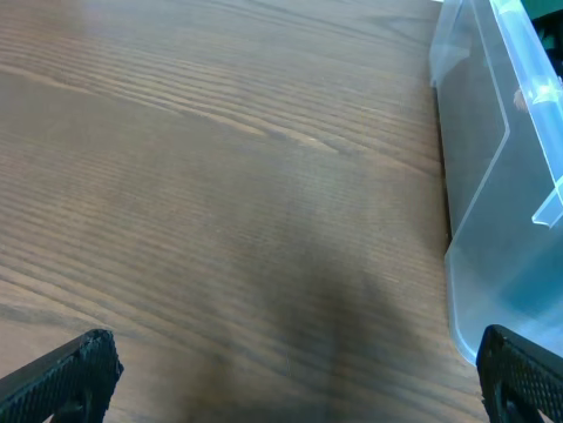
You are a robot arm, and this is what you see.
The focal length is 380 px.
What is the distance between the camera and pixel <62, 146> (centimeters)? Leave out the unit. 29.4
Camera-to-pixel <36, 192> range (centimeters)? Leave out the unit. 26.5
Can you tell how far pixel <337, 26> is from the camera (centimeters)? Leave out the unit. 44.7
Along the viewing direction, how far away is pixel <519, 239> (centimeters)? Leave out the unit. 15.4
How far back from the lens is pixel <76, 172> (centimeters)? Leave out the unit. 27.9
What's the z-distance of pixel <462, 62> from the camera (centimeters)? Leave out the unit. 28.6
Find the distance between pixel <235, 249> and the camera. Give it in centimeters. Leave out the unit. 24.7
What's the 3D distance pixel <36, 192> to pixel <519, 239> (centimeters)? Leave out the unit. 29.0
